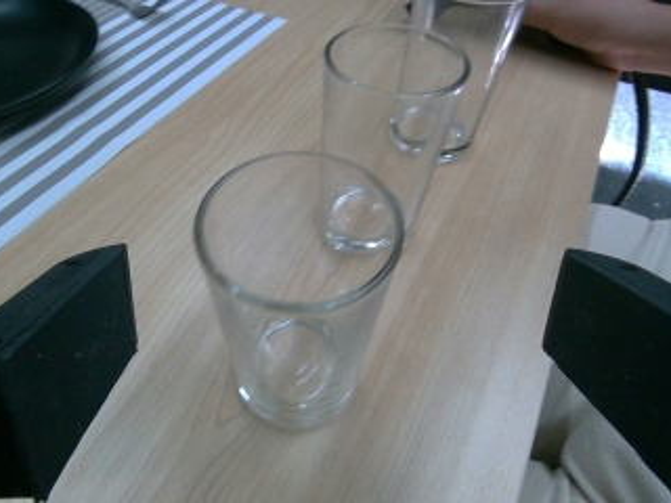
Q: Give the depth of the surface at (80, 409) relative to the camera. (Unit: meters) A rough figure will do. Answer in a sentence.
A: That's 0.07 m.
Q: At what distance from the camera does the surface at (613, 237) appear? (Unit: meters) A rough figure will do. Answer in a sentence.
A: It's roughly 0.32 m from the lens.
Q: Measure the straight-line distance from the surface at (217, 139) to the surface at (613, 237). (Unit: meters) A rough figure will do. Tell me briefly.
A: Best guess: 0.28 m.
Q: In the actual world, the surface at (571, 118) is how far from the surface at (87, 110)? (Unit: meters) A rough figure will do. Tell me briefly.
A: Around 0.38 m.
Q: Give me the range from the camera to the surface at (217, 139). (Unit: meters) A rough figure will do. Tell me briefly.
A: Somewhere near 0.33 m.
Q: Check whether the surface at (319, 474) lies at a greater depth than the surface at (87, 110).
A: No.
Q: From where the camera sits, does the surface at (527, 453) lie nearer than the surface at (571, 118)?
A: Yes.
